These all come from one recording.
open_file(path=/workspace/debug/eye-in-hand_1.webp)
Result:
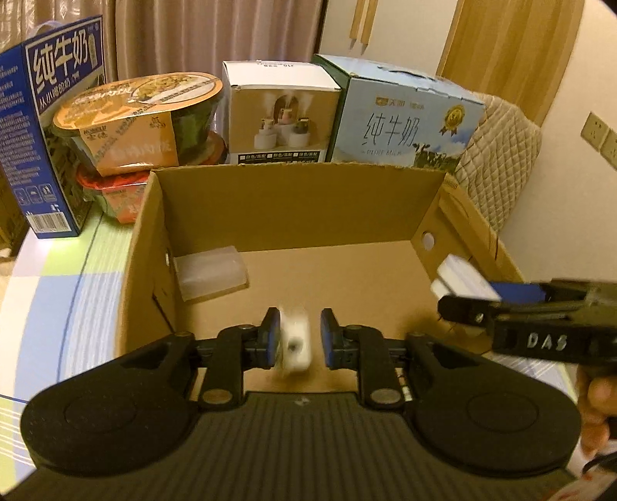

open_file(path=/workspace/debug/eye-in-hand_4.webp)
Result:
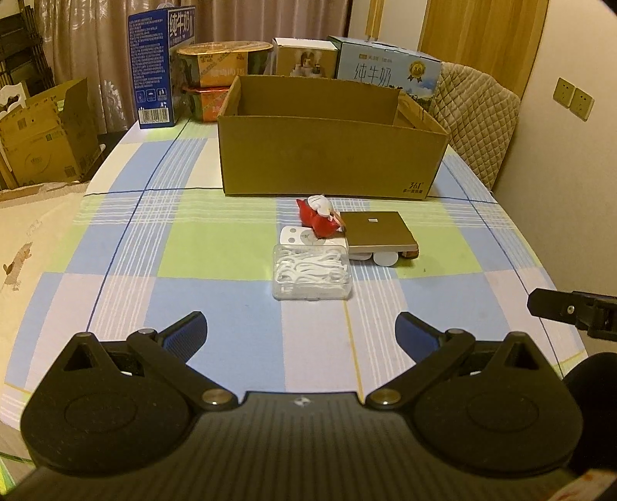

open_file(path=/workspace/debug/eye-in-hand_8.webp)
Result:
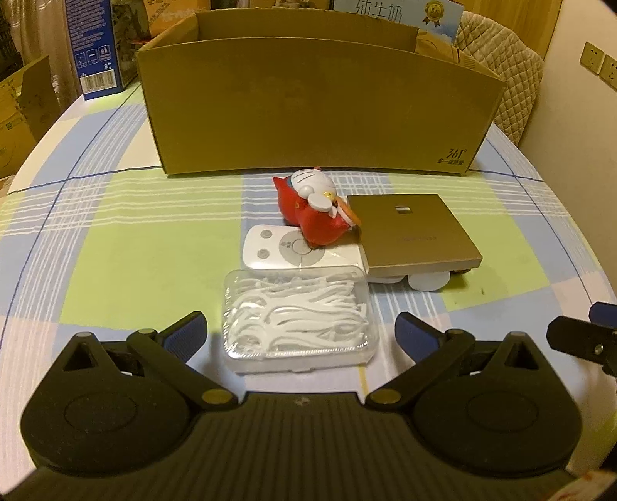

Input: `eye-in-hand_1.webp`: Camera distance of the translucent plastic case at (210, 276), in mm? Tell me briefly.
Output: Close to 290 millimetres.
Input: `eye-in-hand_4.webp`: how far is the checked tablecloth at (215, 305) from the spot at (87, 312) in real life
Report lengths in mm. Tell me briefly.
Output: About 158 millimetres apart.
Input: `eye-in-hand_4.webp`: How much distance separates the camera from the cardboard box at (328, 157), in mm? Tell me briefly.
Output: The camera is 380 millimetres from the cardboard box at (328, 157).
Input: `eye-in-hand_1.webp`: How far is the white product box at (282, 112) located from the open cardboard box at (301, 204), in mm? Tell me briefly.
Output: Around 112 millimetres.
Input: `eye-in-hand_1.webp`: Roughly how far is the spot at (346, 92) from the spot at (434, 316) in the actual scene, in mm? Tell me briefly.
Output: About 294 millimetres, straight-line.
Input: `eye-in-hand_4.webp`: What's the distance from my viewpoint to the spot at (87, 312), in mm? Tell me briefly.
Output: Maybe 254 millimetres.
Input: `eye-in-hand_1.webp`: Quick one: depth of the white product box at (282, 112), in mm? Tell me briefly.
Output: About 305 millimetres.
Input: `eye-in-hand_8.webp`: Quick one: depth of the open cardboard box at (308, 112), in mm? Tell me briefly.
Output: Approximately 217 millimetres.
